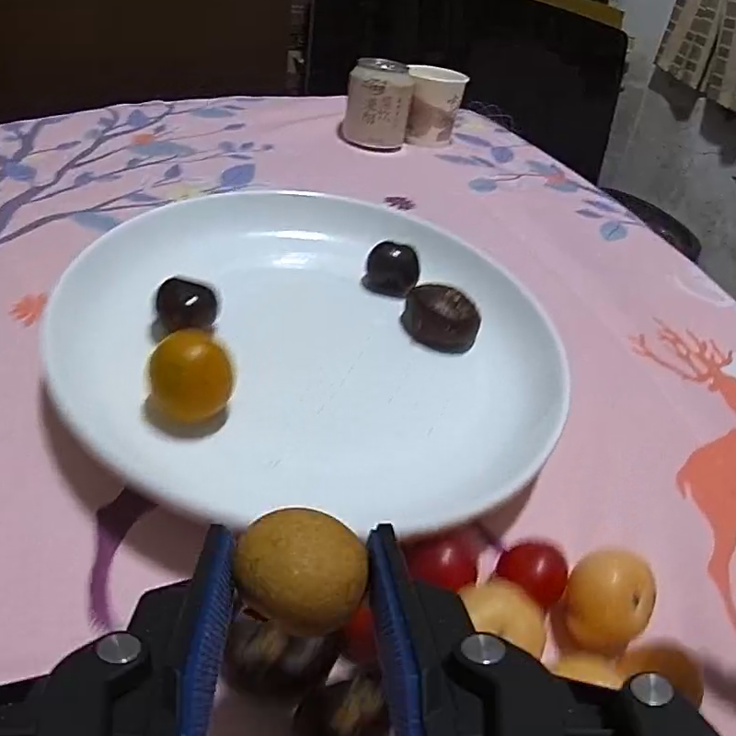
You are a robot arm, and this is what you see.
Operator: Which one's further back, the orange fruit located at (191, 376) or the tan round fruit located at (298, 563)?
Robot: The orange fruit sits farther back.
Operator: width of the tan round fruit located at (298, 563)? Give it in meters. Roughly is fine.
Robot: Roughly 0.03 meters.
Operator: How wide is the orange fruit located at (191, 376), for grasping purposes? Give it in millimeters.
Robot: I'd estimate 35 millimeters.
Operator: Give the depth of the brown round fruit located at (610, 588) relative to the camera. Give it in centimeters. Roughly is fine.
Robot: It's 18 centimeters away.
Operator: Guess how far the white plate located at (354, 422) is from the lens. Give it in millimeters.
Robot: I'd estimate 259 millimeters.
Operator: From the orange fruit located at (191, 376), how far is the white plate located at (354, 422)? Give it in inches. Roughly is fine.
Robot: 3 inches
